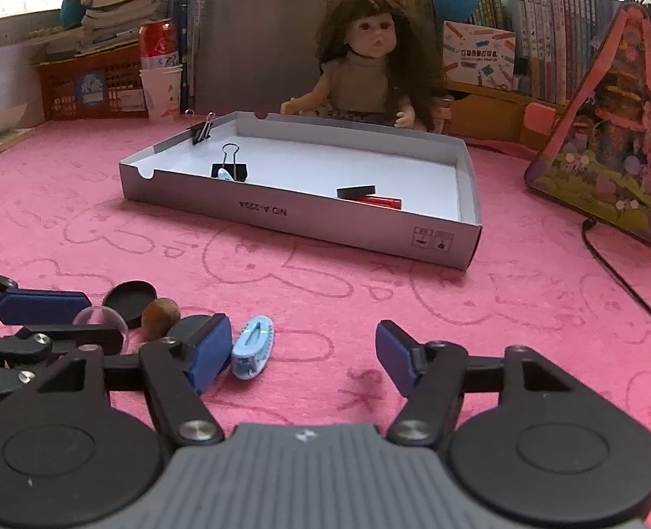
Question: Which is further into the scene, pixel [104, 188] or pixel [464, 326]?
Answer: pixel [104, 188]

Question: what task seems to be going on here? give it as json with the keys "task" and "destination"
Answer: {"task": "sorting small items into a box", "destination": "shallow grey box"}

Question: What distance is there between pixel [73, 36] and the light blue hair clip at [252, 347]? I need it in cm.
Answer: 76.0

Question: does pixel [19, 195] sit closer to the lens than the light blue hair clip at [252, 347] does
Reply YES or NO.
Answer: NO

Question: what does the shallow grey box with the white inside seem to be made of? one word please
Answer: cardboard

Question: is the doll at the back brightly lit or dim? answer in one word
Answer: dim

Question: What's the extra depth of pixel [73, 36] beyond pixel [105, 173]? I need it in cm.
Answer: 14.8

